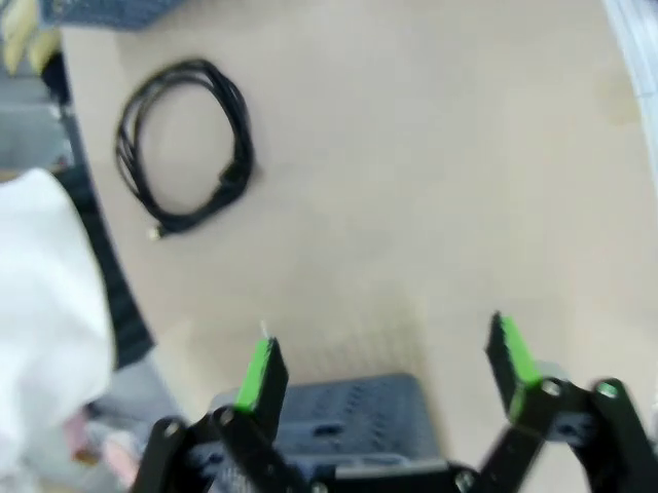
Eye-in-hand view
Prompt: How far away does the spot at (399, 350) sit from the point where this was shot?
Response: Depth: 35.7 centimeters.

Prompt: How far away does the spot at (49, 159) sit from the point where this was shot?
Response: Depth: 104.9 centimeters.

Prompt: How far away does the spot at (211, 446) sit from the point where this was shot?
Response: Depth: 9.0 centimeters.

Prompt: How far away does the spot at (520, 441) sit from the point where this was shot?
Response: Depth: 7.0 centimeters.

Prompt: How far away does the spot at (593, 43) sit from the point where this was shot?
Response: Depth: 22.9 centimeters.

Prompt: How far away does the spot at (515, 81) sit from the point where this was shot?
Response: Depth: 26.1 centimeters.

